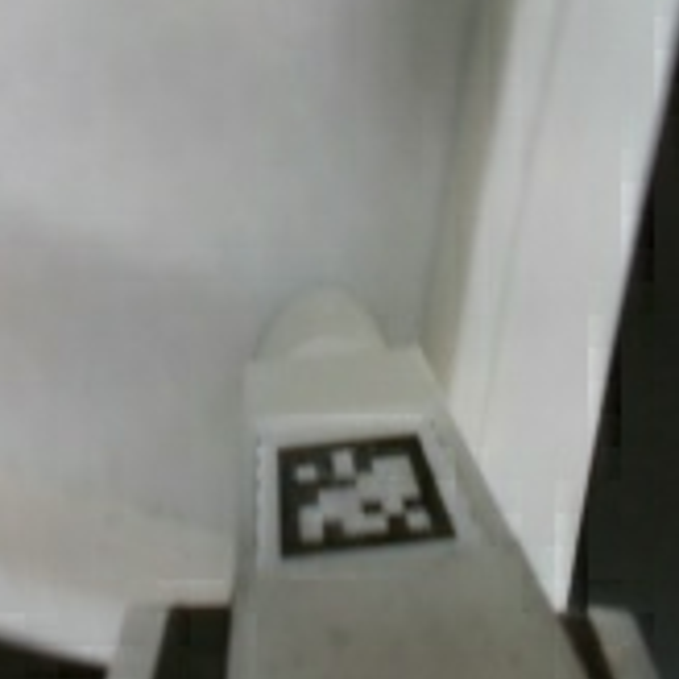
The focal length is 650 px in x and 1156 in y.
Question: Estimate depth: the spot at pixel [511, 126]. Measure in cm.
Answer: 11.3 cm

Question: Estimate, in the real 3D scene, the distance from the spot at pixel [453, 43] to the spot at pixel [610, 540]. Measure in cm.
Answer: 7.5 cm

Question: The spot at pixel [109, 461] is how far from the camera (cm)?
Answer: 14.4 cm

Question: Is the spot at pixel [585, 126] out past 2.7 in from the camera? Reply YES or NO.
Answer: YES

